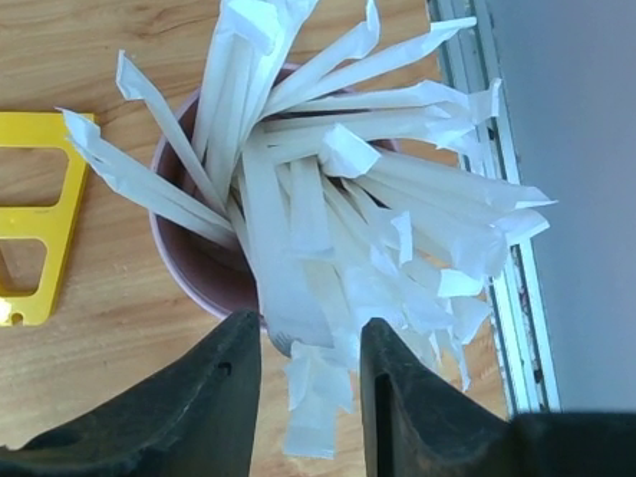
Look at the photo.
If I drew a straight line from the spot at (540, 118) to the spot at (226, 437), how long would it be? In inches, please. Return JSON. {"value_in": 14.4}
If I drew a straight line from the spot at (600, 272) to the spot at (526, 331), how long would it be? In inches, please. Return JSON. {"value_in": 3.4}
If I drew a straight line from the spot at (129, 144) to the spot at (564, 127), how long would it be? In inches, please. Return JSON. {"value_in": 10.7}
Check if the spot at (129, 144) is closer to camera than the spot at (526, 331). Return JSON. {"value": true}
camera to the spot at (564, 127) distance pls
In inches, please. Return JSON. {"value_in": 15.2}
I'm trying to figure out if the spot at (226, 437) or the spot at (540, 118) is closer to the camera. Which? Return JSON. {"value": "spot at (226, 437)"}
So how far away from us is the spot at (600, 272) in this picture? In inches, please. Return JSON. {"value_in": 15.4}
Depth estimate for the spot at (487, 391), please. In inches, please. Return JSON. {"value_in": 17.0}
